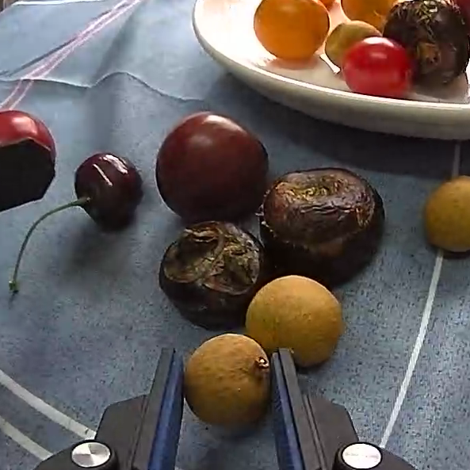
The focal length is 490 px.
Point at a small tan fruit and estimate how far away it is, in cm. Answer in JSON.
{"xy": [226, 374], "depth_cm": 11.6}
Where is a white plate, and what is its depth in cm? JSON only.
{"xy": [310, 88], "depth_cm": 17.3}
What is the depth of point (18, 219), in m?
0.215
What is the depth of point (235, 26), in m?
0.259
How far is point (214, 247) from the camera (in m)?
0.153
